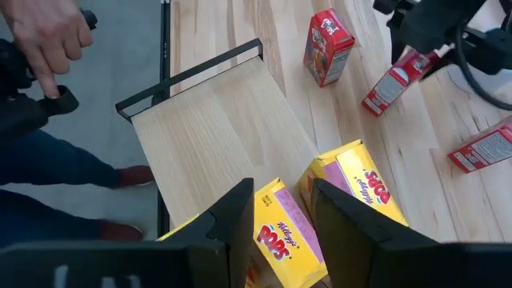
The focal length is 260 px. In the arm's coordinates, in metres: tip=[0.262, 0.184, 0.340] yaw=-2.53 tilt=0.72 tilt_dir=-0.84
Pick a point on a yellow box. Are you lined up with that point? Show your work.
Yellow box: at (280, 236)
Going straight down, the gripper lands at: (285, 209)
Gap right in the picture ≈ -0.003 m
Gap up in the picture ≈ -0.017 m
Picture right, in the arm's axes = (cos(yaw), sin(yaw)) = (cos(-2.53), sin(-2.53)) = (-0.819, -0.574)
Picture up, in the arm's axes = (-sin(yaw), cos(yaw)) = (0.574, -0.819)
Move = gap right × picture right + gap up × picture up = -0.003 × (-0.819, -0.574) + (-0.017) × (0.574, -0.819) = (-0.007, 0.016) m
Target = tip + move = (0.262, 0.184) + (-0.007, 0.016) = (0.255, 0.200) m
Distance to move = √((-0.007)² + 0.016²) = 0.017 m
Lined up (within 0.02 m)? 0.017 < 0.02, so yes
